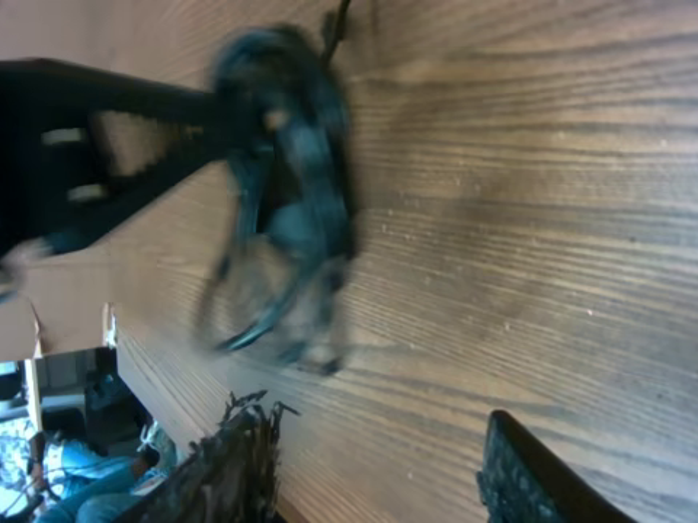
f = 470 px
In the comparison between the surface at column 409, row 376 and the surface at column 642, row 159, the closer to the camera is the surface at column 642, row 159.
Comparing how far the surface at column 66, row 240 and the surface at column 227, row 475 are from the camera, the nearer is the surface at column 227, row 475.
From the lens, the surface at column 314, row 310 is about 35.6 centimeters away.
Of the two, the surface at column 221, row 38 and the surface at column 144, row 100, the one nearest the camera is the surface at column 144, row 100.
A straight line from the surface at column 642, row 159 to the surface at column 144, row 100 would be 18.7 centimeters long.
